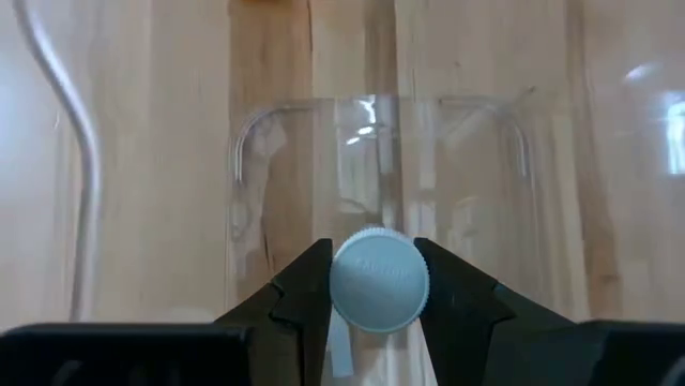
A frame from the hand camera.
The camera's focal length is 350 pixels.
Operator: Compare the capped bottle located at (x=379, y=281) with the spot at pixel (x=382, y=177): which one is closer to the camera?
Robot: the capped bottle located at (x=379, y=281)
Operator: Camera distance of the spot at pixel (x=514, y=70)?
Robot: 7.2in
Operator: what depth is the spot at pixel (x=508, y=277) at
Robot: 6.6in
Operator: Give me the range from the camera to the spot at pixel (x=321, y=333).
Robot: 3.3in
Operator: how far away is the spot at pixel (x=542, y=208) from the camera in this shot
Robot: 6.8in
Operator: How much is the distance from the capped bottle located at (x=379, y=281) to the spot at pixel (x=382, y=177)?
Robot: 3.7in
